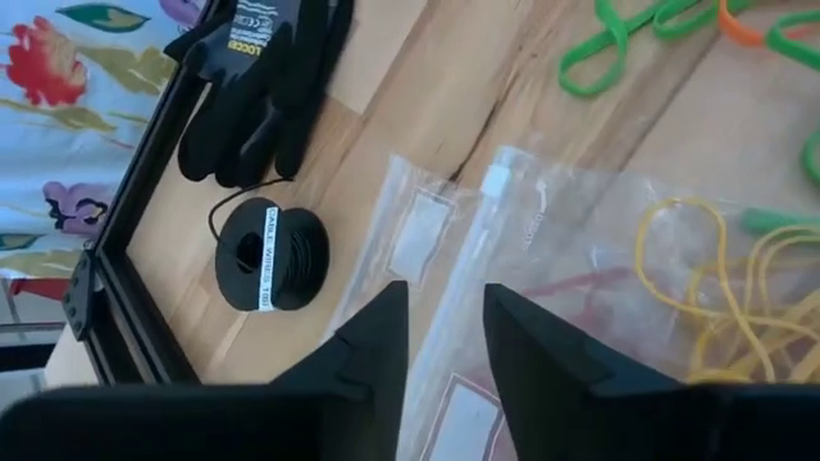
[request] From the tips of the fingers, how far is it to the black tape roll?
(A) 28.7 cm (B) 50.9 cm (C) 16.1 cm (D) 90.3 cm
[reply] C
